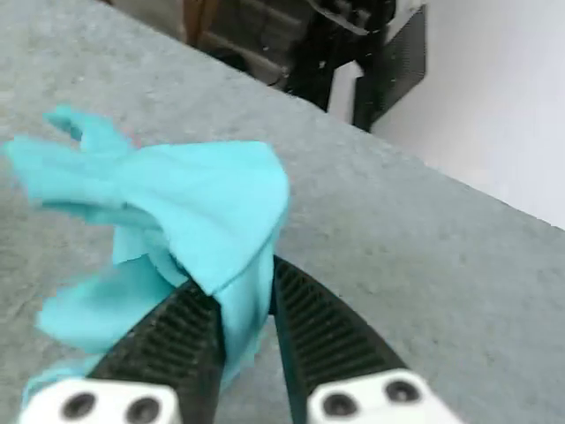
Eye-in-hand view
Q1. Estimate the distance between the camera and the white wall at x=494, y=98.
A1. 0.719 meters

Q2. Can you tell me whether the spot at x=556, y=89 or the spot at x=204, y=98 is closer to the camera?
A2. the spot at x=204, y=98

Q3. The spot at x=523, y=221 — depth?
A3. 0.460 meters

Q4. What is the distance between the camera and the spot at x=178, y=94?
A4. 0.394 meters

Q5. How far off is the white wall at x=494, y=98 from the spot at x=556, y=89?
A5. 0.116 meters

